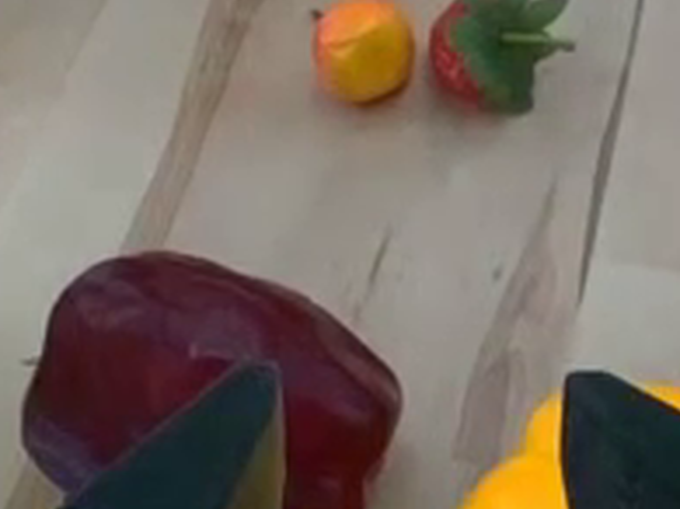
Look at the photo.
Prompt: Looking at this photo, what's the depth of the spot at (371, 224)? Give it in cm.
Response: 32.0 centimetres

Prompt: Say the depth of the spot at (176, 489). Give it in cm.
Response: 7.8 centimetres

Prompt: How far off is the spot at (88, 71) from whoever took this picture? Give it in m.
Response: 0.366 metres

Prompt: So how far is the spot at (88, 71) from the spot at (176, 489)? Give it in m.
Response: 0.307 metres

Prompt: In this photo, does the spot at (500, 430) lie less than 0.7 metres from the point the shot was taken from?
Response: yes

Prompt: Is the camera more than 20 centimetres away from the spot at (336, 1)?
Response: yes

